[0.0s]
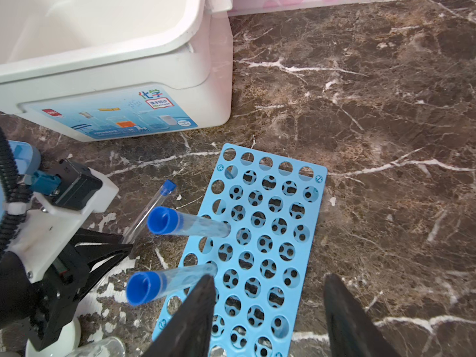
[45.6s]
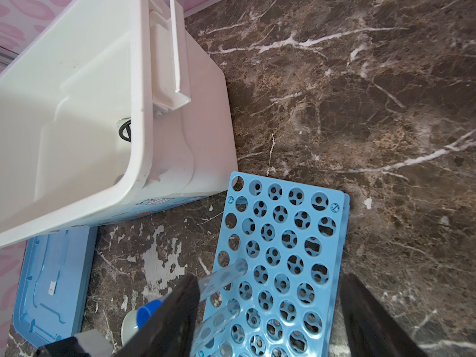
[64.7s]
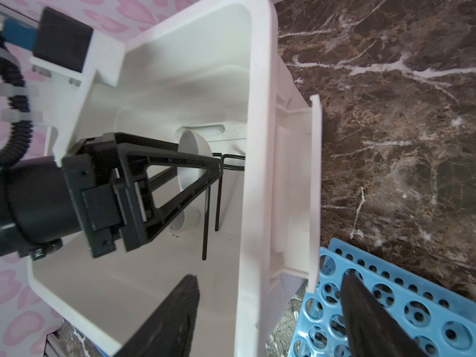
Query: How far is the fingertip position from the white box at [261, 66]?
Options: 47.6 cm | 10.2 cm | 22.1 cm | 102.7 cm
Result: 10.2 cm
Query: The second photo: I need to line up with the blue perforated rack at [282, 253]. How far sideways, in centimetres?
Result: Right: 1.6 cm.
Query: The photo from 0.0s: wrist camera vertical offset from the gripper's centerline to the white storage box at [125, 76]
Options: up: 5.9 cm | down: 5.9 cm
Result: up: 5.9 cm
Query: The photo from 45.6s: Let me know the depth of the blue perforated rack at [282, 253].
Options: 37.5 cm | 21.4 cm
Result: 21.4 cm
